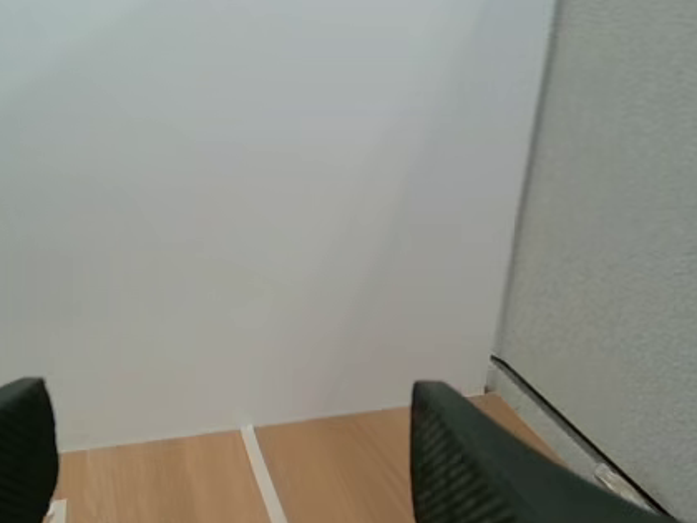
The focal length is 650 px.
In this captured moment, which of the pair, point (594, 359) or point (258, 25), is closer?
point (258, 25)

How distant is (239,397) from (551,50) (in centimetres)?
42.7

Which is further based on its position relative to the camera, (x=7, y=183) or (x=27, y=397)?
(x=7, y=183)

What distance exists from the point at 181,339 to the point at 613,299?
0.361 m

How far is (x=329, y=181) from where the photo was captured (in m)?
0.547

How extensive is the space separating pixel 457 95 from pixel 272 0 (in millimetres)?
183

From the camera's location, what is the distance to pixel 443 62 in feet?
1.792

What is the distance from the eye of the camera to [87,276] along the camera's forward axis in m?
0.501

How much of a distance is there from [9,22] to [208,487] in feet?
1.266

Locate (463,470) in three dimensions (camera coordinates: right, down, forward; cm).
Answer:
(1.5, 2.8, 8.9)

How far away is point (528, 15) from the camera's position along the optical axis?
56.9 cm

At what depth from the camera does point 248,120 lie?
0.501 m

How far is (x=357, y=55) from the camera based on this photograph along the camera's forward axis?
51.5cm

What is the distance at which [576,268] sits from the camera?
572 mm

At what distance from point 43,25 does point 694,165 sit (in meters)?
0.457

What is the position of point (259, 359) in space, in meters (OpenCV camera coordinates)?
(-0.082, 0.089, 0.590)

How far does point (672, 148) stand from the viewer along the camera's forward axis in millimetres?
469

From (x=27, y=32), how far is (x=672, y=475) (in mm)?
564

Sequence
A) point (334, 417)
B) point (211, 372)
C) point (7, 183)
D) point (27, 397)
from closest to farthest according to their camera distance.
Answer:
point (27, 397)
point (7, 183)
point (211, 372)
point (334, 417)

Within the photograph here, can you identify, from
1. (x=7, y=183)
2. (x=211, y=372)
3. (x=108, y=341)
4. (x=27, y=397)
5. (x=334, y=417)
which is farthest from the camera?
(x=334, y=417)

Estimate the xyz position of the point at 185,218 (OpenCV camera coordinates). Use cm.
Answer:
(-13.2, -3.5, 51.2)

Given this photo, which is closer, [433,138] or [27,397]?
[27,397]

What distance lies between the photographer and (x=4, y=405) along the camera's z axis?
0.094 m
